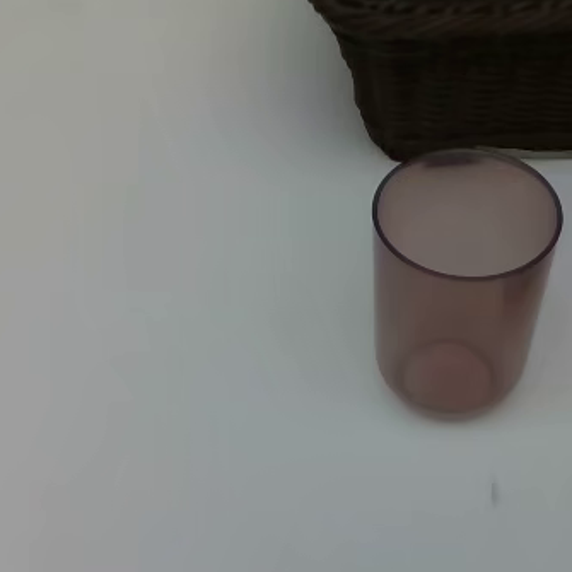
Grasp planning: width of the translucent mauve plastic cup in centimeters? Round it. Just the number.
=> 6
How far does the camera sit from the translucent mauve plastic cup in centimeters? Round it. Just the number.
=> 36
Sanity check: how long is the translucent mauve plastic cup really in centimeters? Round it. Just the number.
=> 11
